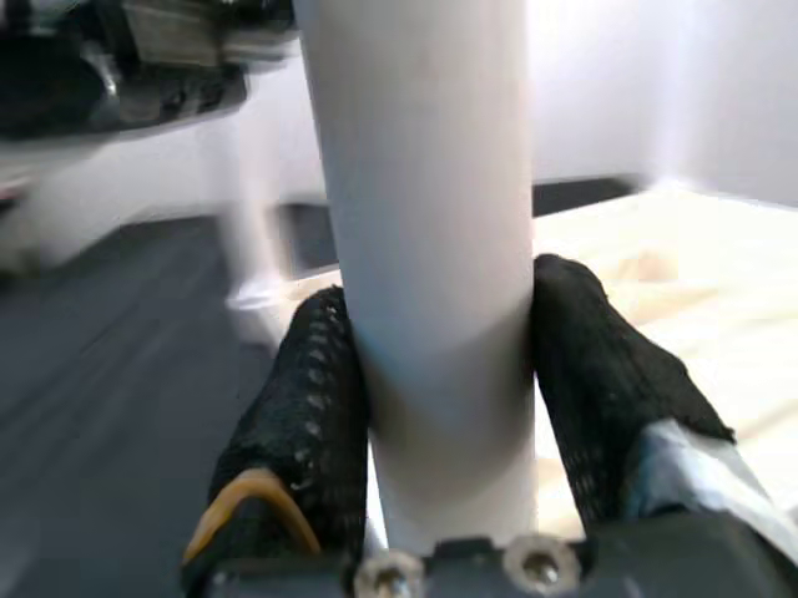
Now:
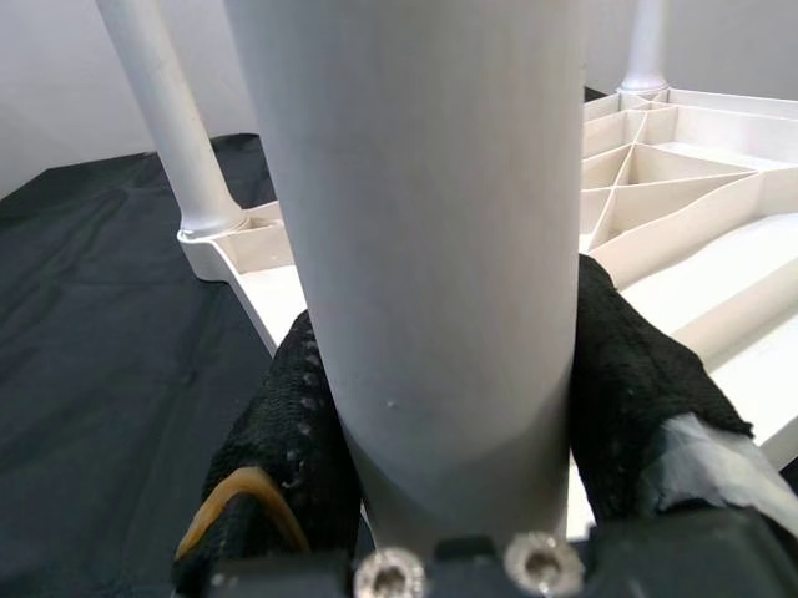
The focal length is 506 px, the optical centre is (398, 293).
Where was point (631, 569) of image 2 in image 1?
on the gripper
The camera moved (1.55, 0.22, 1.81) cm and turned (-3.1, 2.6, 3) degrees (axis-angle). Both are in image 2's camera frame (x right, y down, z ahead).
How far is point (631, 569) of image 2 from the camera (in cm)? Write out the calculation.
Match in image 1: it moves with the camera, so can't triangulate
Depth by eye ≈ 5.4 cm
